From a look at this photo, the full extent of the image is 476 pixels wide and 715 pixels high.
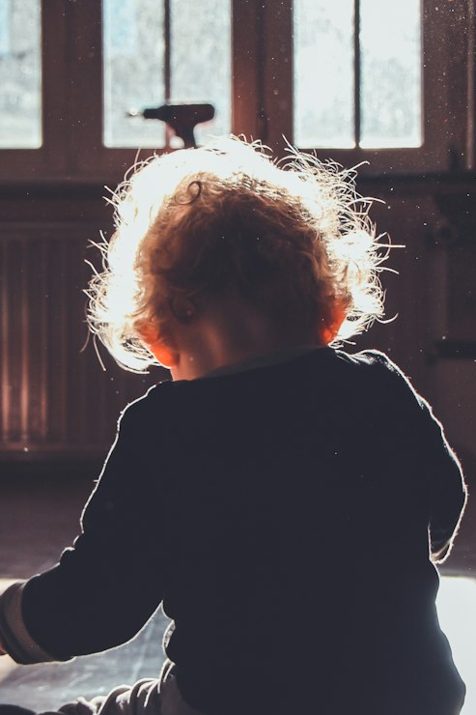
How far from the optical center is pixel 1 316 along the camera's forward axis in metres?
3.13

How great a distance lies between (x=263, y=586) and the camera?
880 mm

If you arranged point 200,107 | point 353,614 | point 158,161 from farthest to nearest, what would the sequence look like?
point 200,107
point 158,161
point 353,614

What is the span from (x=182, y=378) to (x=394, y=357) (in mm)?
2291

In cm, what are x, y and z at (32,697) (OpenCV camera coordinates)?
(-24, 39, 142)

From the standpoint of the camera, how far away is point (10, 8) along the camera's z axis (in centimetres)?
320

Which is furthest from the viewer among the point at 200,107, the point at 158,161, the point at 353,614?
the point at 200,107

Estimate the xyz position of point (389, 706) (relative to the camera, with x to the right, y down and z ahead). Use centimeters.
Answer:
(11, 25, 90)

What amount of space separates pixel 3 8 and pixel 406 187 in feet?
3.83

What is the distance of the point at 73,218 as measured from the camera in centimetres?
316

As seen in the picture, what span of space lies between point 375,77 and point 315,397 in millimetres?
2489

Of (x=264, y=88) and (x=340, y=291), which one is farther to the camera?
(x=264, y=88)

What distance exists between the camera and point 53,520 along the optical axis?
2.63 m

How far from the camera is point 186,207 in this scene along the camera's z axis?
36.7 inches

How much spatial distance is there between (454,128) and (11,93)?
119 cm

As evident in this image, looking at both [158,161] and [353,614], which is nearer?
[353,614]

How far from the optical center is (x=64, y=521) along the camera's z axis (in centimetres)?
262

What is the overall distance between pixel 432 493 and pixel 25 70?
8.26 ft

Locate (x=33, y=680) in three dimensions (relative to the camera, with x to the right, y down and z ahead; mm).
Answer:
(-247, 388, 1488)

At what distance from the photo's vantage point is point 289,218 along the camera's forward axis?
0.94 metres

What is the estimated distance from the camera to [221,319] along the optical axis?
0.94 meters

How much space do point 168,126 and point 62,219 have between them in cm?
37

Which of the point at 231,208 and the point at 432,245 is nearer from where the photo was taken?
the point at 231,208
